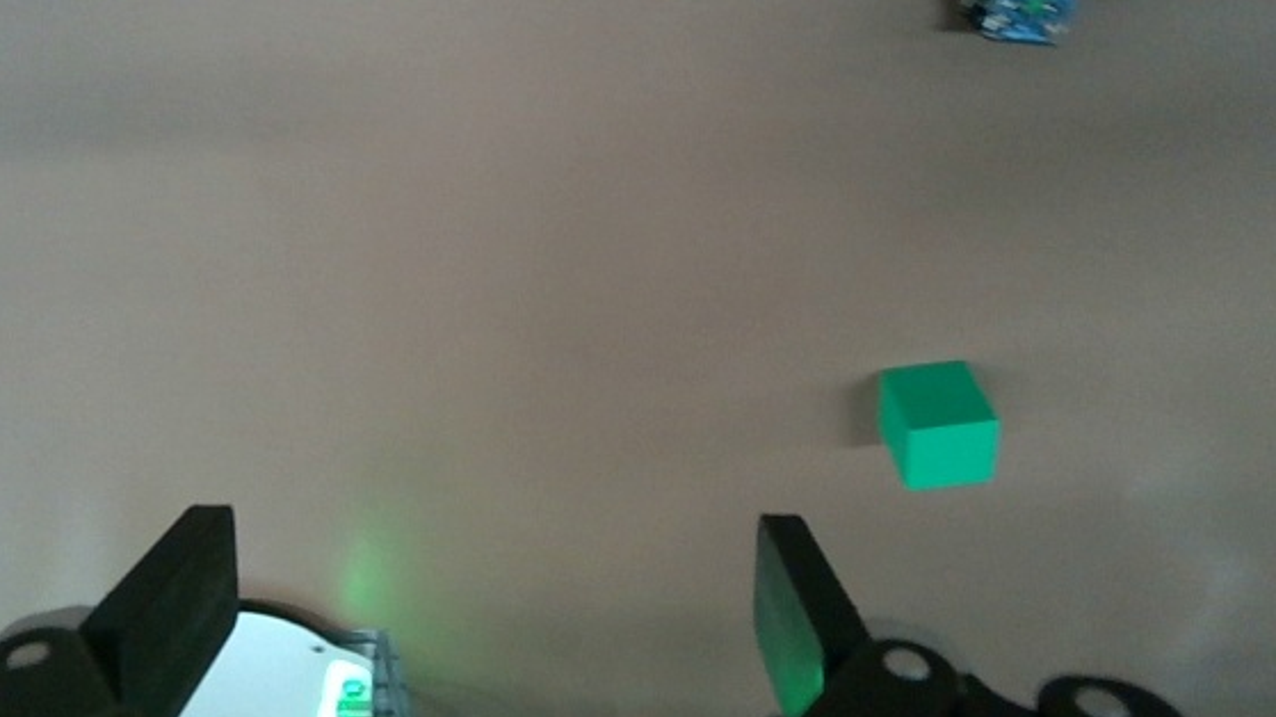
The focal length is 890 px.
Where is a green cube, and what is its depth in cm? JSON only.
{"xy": [939, 421], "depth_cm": 48.7}
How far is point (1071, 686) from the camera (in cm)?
10.0
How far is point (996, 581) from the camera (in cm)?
63.2
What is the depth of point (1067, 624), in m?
0.66
